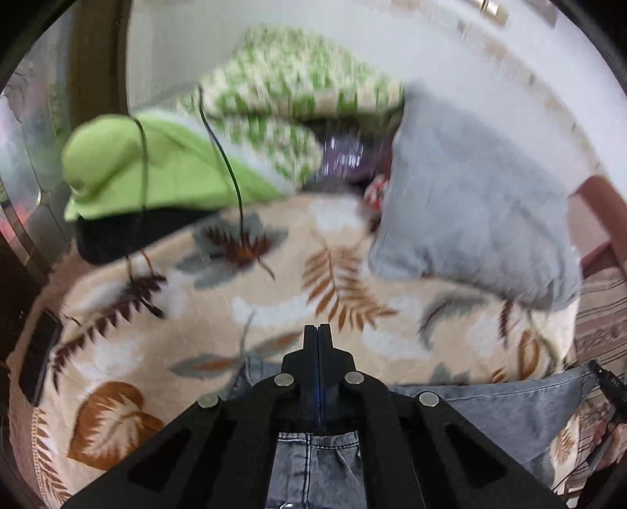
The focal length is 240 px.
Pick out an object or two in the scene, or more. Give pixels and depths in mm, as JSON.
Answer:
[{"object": "grey pillow", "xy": [470, 204], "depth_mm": 341}, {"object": "green cloth", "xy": [157, 165], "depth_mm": 248}, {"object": "pants", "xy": [314, 462], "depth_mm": 153}, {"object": "leaf-patterned blanket", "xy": [274, 305], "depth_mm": 301}]

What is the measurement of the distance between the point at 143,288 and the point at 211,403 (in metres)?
0.276

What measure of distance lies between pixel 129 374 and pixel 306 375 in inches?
9.44

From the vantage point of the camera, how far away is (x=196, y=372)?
0.740ft

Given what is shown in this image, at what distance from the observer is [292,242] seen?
368 mm

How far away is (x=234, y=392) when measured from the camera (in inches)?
8.83

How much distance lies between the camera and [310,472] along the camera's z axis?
0.145 m

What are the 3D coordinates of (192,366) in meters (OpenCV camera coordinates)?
(-0.134, 0.109, 0.229)

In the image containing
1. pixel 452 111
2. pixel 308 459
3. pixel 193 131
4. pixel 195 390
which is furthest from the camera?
pixel 452 111

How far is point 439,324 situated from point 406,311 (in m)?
0.066

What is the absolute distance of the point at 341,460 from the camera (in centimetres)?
15.8

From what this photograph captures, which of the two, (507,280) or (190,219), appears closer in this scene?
(190,219)

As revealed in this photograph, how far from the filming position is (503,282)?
37.8 centimetres

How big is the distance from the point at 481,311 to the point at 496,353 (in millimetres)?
90

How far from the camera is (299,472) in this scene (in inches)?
5.65

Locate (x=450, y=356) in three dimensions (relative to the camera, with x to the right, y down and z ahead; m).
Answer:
(0.216, 0.136, 0.312)

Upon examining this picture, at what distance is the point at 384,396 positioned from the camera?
6.9 centimetres

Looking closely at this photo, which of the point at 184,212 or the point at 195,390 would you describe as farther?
the point at 184,212
